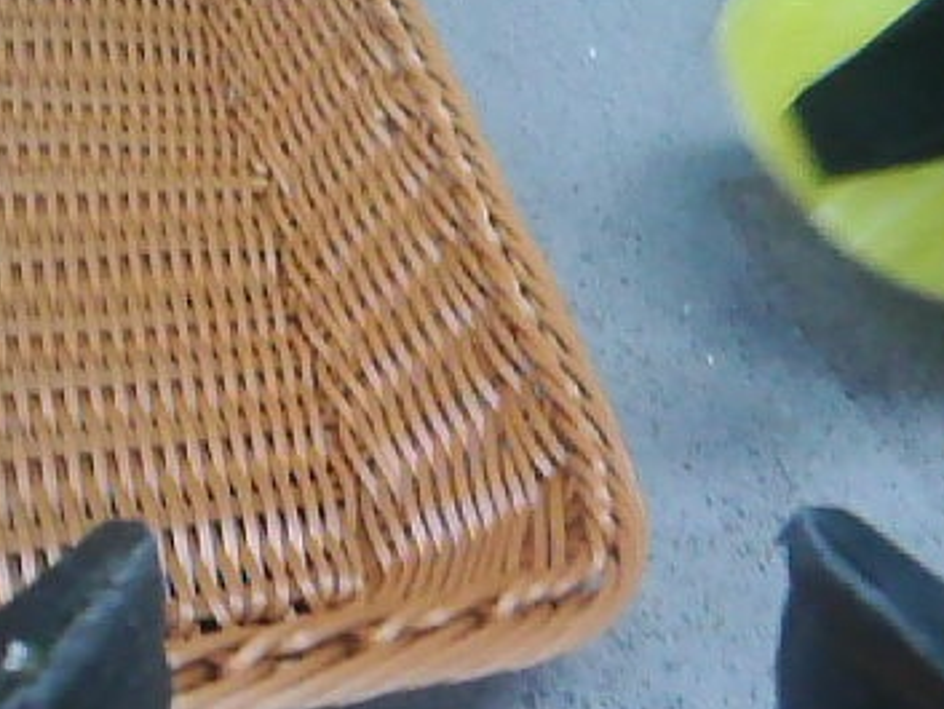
Question: What's the left-right separation from the fingertips to the tape near column 929, row 175? Give it in cm. Round it. Digits only. Count right as positive.
Answer: 11

Question: What's the remaining forward stroke to the tape near column 929, row 175? Give it in cm. Round it. Digits only.
Answer: 20

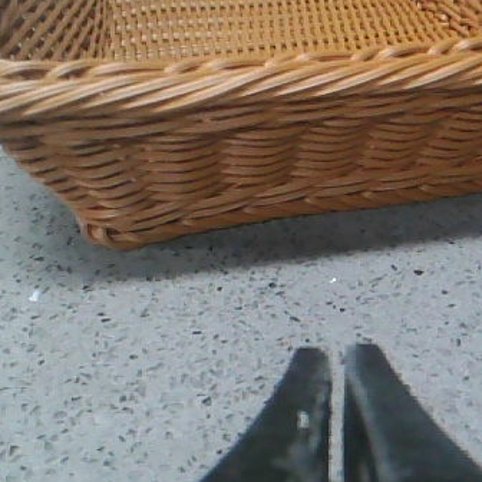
Question: What's the remaining forward stroke to the brown wicker basket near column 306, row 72? Give it in cm. Round it. Digits only.
Answer: 8

